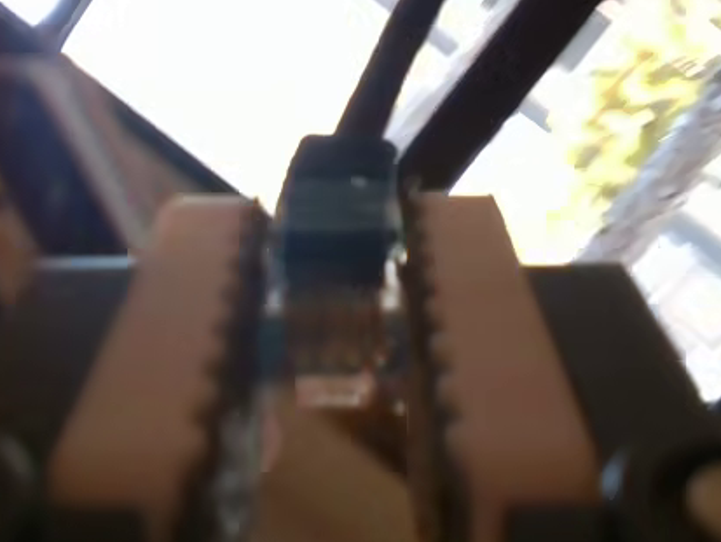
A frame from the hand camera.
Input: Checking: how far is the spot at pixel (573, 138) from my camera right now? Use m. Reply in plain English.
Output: Roughly 3.0 metres.
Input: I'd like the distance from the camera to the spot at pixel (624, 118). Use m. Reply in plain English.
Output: Depth: 2.9 metres.
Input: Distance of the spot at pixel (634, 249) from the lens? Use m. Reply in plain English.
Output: Roughly 3.0 metres.
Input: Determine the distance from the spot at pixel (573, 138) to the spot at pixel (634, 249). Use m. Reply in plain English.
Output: ~0.4 metres
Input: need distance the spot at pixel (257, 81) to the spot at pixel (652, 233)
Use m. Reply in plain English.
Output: roughly 1.2 metres
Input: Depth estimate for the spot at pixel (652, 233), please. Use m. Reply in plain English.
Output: Approximately 3.0 metres.
